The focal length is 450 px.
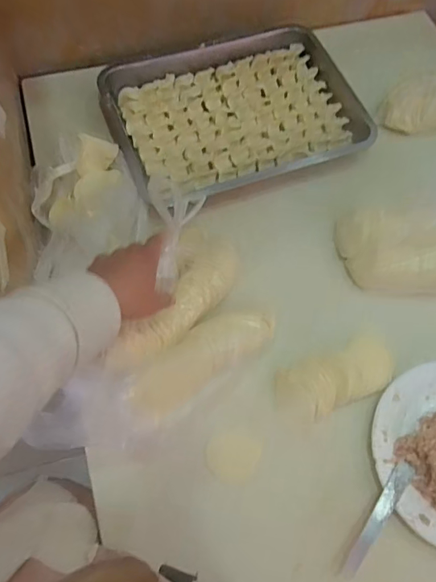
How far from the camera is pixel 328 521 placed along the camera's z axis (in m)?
0.522

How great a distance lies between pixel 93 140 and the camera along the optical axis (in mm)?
664

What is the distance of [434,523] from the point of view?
52.0 centimetres

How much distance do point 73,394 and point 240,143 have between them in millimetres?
469

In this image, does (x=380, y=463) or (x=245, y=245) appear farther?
(x=245, y=245)

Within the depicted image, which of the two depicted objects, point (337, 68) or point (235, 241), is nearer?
point (235, 241)

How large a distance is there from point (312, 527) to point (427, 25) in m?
0.807

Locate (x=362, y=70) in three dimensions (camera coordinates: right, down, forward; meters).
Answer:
(0.249, -0.381, 0.776)

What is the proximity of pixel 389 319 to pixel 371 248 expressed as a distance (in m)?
0.102

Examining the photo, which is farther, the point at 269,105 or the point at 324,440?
the point at 269,105

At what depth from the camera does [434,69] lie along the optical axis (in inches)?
29.06

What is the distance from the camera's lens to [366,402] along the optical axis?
574mm

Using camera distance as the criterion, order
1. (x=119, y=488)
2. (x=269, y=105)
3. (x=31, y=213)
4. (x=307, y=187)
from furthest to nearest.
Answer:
(x=269, y=105), (x=307, y=187), (x=31, y=213), (x=119, y=488)

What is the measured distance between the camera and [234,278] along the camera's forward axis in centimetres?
62.4

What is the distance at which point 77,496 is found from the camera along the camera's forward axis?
57.3 cm

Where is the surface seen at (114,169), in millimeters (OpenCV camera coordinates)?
(-156, -184, 680)

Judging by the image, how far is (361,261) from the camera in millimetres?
633

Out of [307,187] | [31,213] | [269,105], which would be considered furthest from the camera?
[269,105]

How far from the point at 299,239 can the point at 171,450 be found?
0.342m

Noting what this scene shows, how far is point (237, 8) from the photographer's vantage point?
2.676 feet

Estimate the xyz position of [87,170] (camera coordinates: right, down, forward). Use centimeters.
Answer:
(-19.2, -17.7, 66.2)

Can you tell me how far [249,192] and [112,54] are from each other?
0.388 m

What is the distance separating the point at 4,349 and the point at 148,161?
1.561 ft
